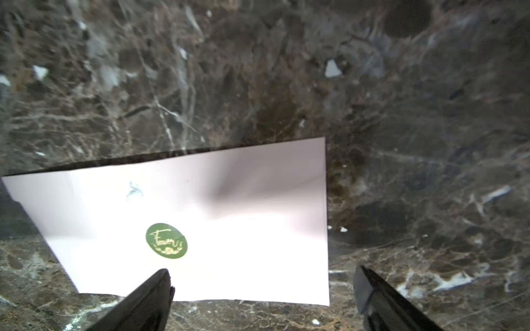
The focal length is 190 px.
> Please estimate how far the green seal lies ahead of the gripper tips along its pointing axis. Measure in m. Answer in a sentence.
Along the tool axis, the green seal sits beyond the tool tip by 0.036m.
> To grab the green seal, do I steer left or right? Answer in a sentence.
The lateral correction needed for the green seal is to the left.
